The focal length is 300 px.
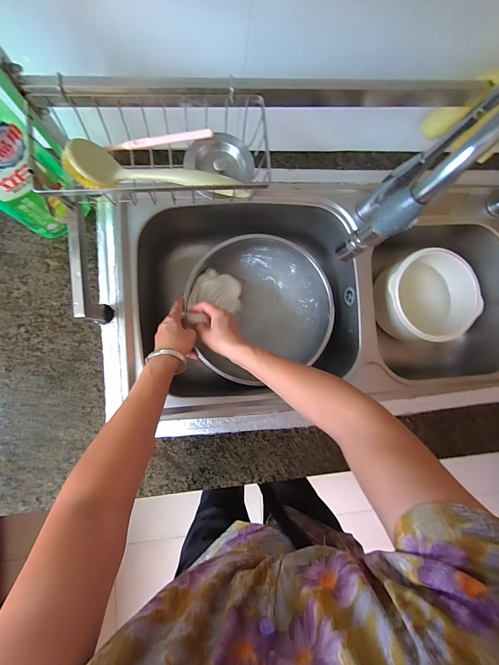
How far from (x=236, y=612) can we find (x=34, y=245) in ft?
1.817

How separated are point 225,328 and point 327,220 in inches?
12.11

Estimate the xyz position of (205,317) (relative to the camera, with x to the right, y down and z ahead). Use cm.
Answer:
(-8.4, -2.8, 55.7)

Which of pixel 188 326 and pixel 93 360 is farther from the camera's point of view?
pixel 188 326

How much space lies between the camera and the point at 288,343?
652 mm

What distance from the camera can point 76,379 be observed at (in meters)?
0.479

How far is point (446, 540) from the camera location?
21.0cm

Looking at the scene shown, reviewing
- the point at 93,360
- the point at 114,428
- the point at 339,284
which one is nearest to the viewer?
the point at 114,428

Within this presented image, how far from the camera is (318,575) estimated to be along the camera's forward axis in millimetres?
266

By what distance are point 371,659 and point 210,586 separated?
14.7cm

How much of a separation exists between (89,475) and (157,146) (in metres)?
0.400

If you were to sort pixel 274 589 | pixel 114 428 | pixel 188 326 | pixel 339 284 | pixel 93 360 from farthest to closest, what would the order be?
pixel 339 284, pixel 188 326, pixel 93 360, pixel 114 428, pixel 274 589

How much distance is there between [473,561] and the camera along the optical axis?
19.0 centimetres

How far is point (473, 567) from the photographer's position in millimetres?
186

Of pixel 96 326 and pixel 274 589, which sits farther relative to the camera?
pixel 96 326

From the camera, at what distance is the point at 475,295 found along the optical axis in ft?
2.002

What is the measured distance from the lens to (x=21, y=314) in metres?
0.472

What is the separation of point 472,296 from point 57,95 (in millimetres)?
755

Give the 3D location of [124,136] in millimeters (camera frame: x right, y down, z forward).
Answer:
(-156, -244, 368)

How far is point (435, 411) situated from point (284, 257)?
0.420m

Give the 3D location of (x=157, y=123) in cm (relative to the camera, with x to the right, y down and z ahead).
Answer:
(-11.1, -25.3, 35.6)

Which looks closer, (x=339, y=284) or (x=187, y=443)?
(x=187, y=443)

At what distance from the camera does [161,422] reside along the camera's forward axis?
1.599 ft
